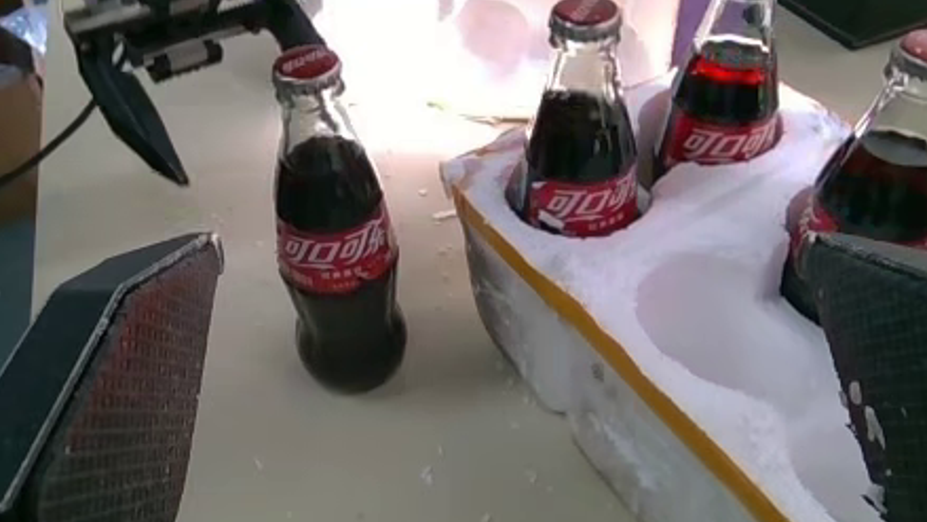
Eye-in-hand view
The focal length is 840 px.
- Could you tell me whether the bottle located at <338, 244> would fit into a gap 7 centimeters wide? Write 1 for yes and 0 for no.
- 1
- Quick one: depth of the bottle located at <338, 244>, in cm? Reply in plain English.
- The camera is separated from the bottle located at <338, 244> by 35.5 centimeters.
